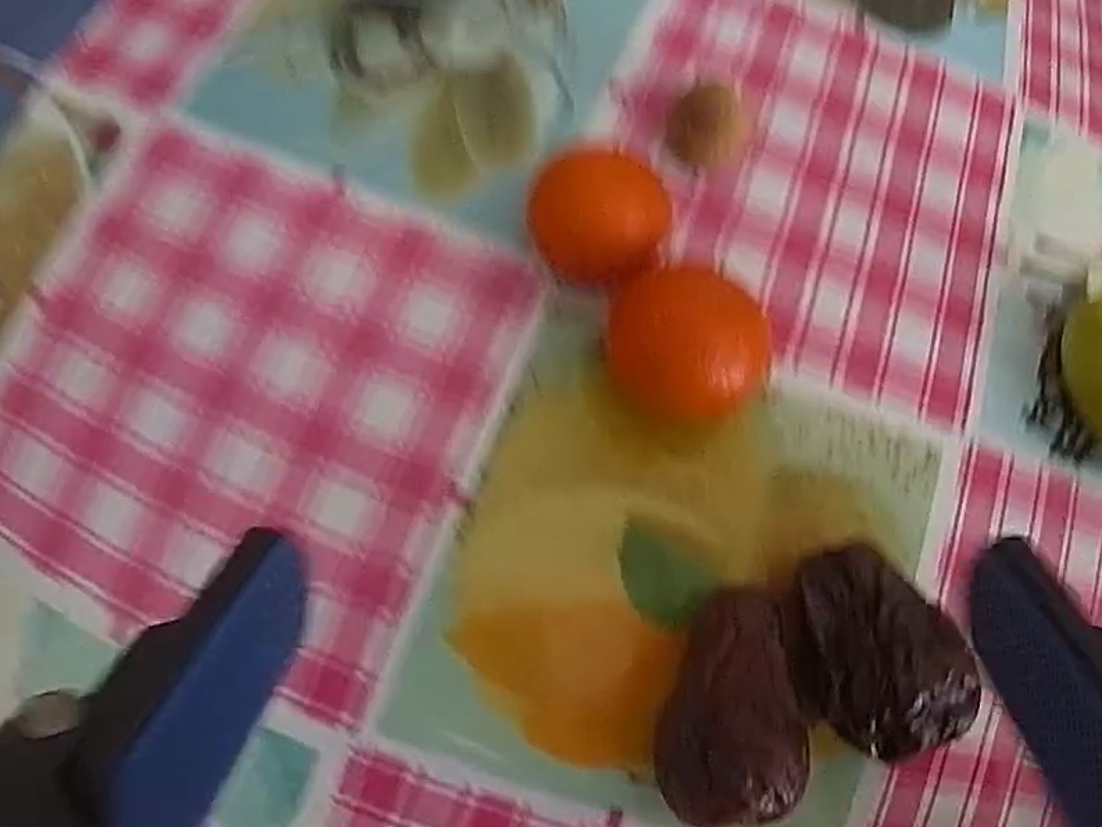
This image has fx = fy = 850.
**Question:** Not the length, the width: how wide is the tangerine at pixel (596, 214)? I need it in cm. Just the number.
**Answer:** 3.4

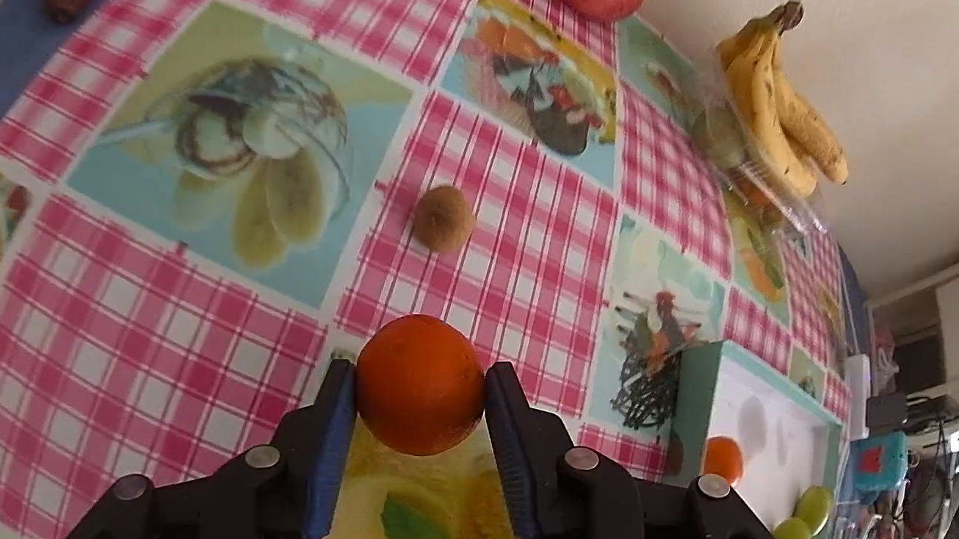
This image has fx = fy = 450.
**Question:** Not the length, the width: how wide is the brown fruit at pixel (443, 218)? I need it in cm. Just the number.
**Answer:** 2.4

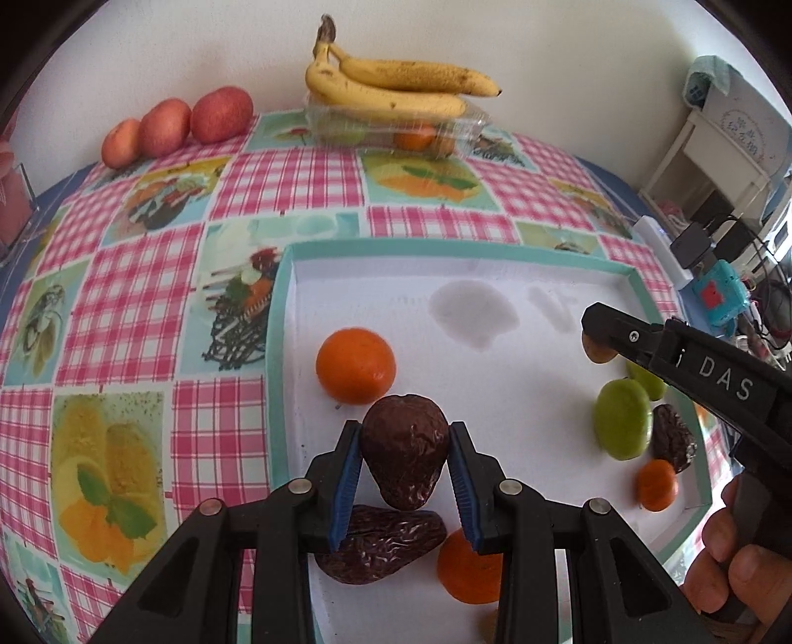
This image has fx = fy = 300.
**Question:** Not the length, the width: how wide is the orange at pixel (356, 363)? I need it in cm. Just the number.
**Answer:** 3.5

